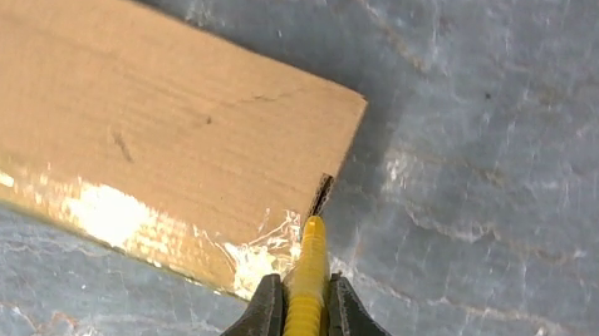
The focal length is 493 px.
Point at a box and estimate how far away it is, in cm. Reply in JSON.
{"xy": [127, 127], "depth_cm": 18.5}
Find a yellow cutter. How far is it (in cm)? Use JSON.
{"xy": [306, 302], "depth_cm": 11.9}
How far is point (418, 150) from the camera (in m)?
0.229
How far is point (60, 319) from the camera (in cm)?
26.9
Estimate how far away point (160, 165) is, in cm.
18.8
